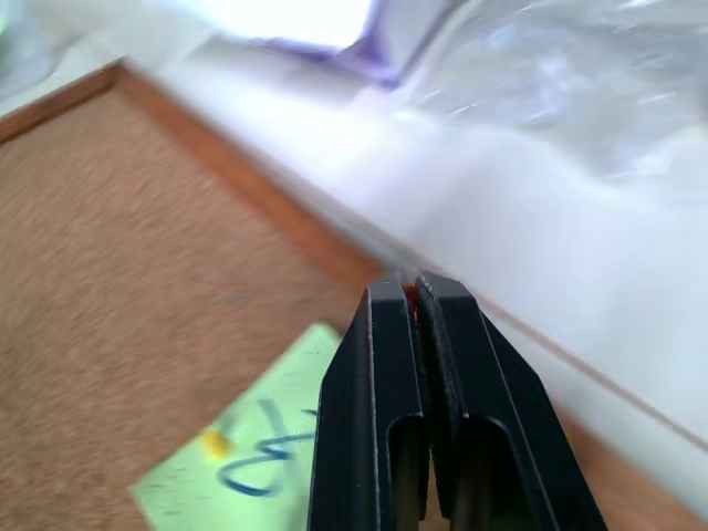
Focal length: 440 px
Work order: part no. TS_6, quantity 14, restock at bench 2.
(1) So how far away from us is the surface at <91, 388> in this picture in cm? Leave out the unit.
Solution: 15.0
(2) Guess how far the surface at <456, 496> is from the lens. I need it in cm. Leave out the unit.
Solution: 6.4
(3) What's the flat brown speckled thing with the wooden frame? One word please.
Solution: Corkboard
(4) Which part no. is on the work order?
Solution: The part no. is TS_6.
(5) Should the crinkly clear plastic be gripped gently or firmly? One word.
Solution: Gently
(6) Now determine: the point seen at <410, 290> or the surface at <314, 346>, which is farther from the camera?
Solution: surface at <314, 346>
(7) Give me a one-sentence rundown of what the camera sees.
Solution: A dark gripper with closed jaws is over a wood-framed cork board holding a green note with blue writing, with a white surface, clear plastic and a purple and white object behind it.
